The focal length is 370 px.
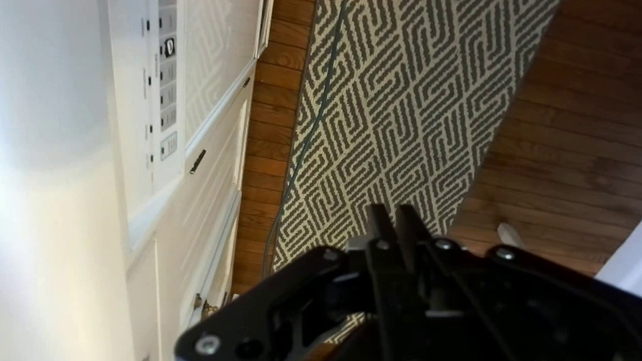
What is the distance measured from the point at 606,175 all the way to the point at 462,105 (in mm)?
539

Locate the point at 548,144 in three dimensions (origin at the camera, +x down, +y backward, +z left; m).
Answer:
(-0.105, -1.094, -0.670)

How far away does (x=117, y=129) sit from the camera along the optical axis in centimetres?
22.9

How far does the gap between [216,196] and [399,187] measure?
2.056 ft

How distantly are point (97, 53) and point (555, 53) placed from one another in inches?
42.95

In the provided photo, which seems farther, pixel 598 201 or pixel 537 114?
pixel 598 201

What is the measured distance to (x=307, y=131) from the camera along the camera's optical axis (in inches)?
42.18

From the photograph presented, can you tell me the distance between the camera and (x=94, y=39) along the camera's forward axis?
18.5 cm

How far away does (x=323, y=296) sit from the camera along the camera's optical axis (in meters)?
0.119

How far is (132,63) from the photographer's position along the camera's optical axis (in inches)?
9.40

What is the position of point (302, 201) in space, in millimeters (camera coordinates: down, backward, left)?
(68, -1194, 59)

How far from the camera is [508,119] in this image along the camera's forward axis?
1054mm

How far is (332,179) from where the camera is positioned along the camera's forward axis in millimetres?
1152

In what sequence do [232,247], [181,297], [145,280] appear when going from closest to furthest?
1. [145,280]
2. [181,297]
3. [232,247]

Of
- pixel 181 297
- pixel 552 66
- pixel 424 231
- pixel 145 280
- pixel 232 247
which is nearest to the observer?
pixel 424 231

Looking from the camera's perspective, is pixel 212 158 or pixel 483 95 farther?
pixel 483 95

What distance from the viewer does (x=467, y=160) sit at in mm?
1121

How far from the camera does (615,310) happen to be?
9.3 centimetres

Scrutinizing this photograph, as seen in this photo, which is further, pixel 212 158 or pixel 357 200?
pixel 357 200

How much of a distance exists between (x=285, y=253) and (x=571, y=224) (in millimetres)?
970

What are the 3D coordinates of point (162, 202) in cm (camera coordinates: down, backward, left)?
(1.9, -32.7, 13.9)

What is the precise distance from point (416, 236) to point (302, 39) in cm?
90.4

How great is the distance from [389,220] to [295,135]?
3.113 feet
